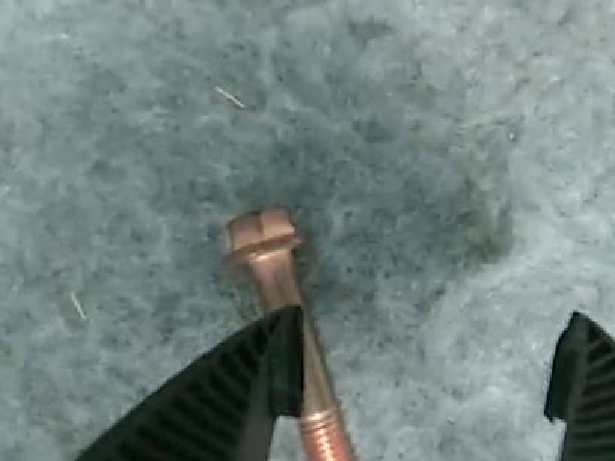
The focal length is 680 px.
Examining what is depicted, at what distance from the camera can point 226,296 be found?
15.8 cm

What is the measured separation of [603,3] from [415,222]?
7.6cm

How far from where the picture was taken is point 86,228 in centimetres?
16.0

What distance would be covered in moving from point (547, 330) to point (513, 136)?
4.7 centimetres

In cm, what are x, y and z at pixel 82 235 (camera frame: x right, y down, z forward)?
(-5.1, 0.1, 16.0)

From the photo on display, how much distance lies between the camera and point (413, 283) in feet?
0.521

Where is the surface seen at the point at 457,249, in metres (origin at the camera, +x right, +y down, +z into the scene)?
(0.036, 0.005, 0.160)

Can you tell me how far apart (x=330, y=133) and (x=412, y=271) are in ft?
0.126

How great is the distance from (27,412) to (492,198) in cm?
11.5

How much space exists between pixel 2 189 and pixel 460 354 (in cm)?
11.2

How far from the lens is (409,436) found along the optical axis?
15.5cm

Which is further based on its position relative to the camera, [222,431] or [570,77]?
[570,77]

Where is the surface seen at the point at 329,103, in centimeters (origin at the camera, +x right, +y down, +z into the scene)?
(0.5, -3.1, 16.4)

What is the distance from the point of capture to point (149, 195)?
161 mm

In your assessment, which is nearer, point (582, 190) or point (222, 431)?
point (222, 431)

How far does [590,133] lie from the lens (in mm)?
163

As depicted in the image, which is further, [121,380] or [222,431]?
[121,380]

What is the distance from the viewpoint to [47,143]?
0.533ft

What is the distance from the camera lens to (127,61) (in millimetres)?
165

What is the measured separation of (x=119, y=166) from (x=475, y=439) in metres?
0.103

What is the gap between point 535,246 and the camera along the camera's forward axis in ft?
0.523
